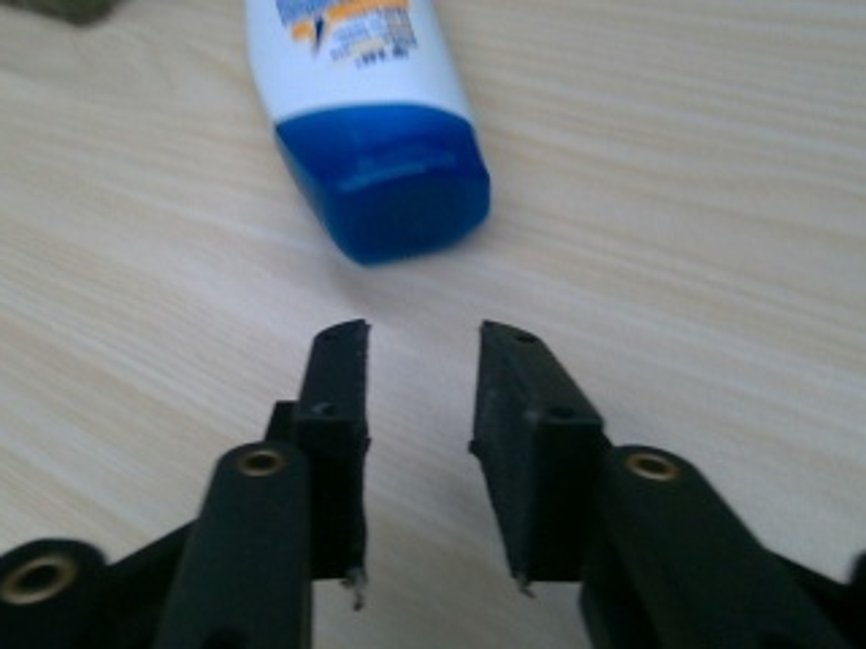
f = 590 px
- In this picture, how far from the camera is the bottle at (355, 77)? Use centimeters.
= 15.4
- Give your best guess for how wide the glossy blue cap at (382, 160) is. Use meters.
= 0.045
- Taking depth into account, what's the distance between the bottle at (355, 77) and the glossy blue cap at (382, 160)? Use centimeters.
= 3.0
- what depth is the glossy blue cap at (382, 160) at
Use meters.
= 0.141
